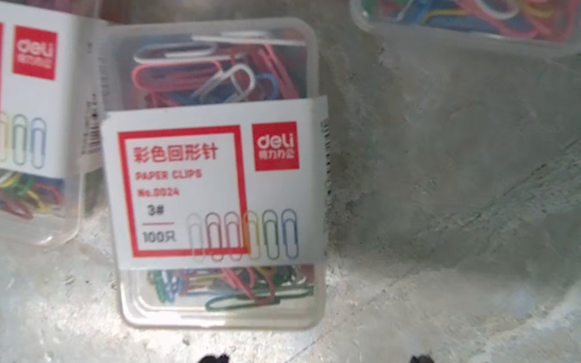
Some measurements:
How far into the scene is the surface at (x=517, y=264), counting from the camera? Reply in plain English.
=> It's roughly 4.8 inches from the lens.
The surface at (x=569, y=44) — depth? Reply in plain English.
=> Approximately 3.4 inches.
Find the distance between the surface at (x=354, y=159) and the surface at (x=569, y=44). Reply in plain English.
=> Close to 2.2 inches.
